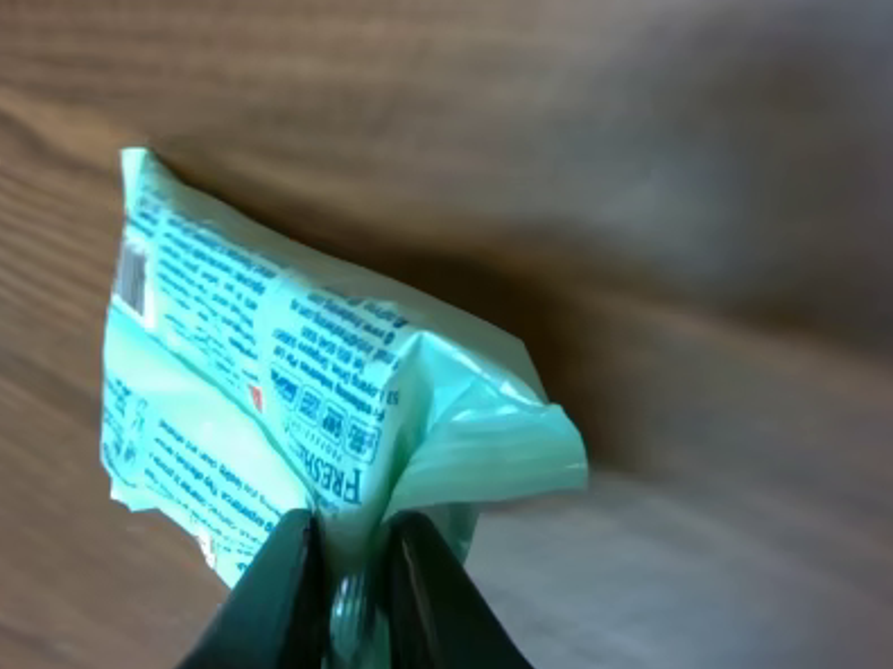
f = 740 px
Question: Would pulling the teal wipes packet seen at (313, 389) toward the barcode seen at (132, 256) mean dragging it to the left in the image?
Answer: yes

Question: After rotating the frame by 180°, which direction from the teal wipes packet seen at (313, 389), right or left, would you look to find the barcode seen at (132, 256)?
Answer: right

